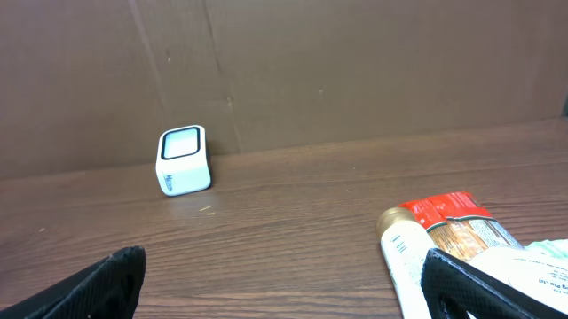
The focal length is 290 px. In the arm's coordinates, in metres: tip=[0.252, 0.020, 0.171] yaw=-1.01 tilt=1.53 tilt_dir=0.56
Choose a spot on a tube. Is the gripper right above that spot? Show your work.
Tube: pixel (408, 252)
Spot straight below the gripper: below the image
Error right in the image ≈ 0.100 m
Error up in the image ≈ 0.135 m
Image right, in the arm's axes = (cos(yaw), sin(yaw)) = (cos(-1.01), sin(-1.01)) = (0.532, -0.847)
Image up, in the arm's axes = (-sin(yaw), cos(yaw)) = (0.847, 0.532)
Move = error right × image right + error up × image up = 0.100 × (0.532, -0.847) + 0.135 × (0.847, 0.532) = (0.168, -0.013) m
Goal = tip + move = (0.252, 0.020) + (0.168, -0.013) = (0.420, 0.007) m
Distance to move = √(0.168² + (-0.013)²) = 0.169 m
Lined up (within 0.02 m)? 0.169 ≥ 0.02, so no
